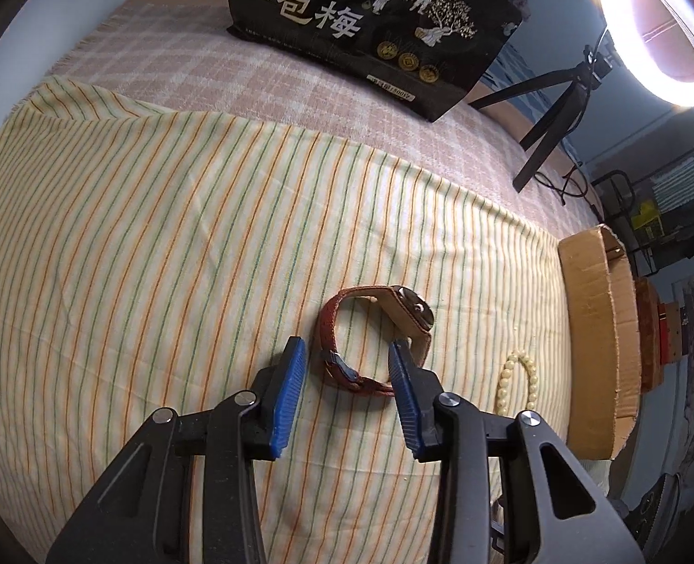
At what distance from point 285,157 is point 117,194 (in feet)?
0.339

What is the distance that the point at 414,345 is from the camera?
14.8 cm

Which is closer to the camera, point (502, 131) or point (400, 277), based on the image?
point (400, 277)

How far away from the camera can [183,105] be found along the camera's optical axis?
135mm

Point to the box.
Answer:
(588, 307)

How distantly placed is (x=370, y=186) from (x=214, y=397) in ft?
0.492

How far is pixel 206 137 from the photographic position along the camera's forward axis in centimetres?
13.6

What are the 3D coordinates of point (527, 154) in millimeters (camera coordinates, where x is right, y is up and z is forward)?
(261, 182, 310)

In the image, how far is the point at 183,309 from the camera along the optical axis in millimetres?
114

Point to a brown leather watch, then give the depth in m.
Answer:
(376,333), 0.151 m

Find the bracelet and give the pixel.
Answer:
[502,382]

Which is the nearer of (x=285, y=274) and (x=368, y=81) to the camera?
(x=285, y=274)

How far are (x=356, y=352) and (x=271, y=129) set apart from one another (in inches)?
5.68

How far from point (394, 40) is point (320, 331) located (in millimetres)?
225

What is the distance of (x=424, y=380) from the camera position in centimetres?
9.0

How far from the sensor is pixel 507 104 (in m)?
0.341

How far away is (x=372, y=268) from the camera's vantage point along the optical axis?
0.158m

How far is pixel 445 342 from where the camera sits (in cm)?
16.6

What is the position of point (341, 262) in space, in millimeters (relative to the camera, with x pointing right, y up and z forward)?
(-3, 11, 152)
